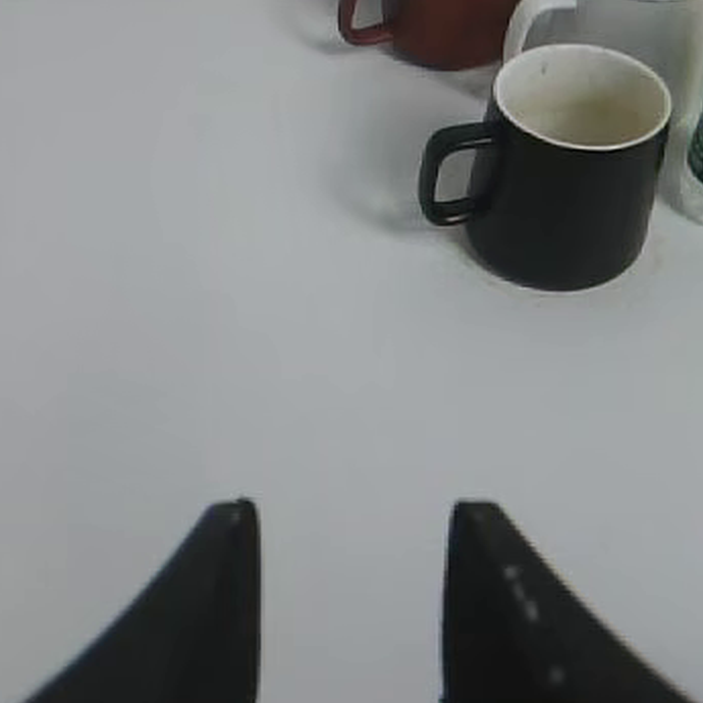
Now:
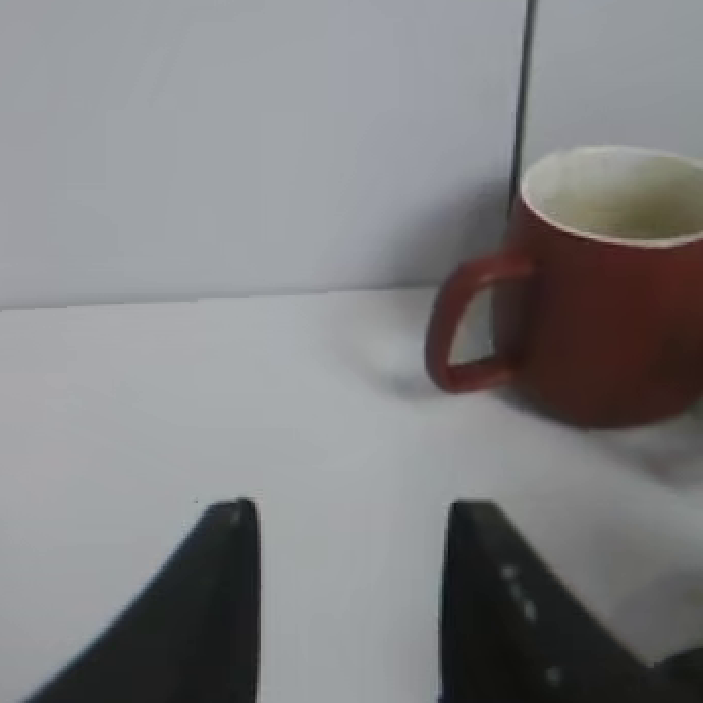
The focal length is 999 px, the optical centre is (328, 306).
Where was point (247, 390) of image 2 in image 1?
[223, 48]
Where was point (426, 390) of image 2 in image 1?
[338, 47]
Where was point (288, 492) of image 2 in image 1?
[252, 103]
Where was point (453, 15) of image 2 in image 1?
out of view
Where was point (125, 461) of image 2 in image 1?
[149, 87]
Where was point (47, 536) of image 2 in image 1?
[109, 125]
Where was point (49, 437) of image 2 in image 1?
[99, 74]
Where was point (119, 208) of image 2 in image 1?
out of view
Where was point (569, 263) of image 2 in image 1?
out of view
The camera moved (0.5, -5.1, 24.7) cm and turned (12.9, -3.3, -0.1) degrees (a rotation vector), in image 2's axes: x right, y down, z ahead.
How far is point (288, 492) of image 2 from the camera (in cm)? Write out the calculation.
Same point in image 1: (252, 103)
Lens distortion: small
Without the rotation = (252, 103) rotated by (-12.9, 3.3, 0.1) degrees = (311, 331)
Disparity in y = 331 − 492 = -161 px
Pixels from centre = 331 − 306 = 25 px
Depth = (focal length × move down − pixels from centre × move ahead) / disparity = (999 × (-5.1) − 25 × 24.7) / (-161) = (-5094.9 − 617.5) / (-161) = -5712.4 / (-161) = 35.5 cm
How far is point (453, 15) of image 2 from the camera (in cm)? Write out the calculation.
Same point in image 1: out of view, so can't triangulate
Estimated depth ≈ 40.4 cm
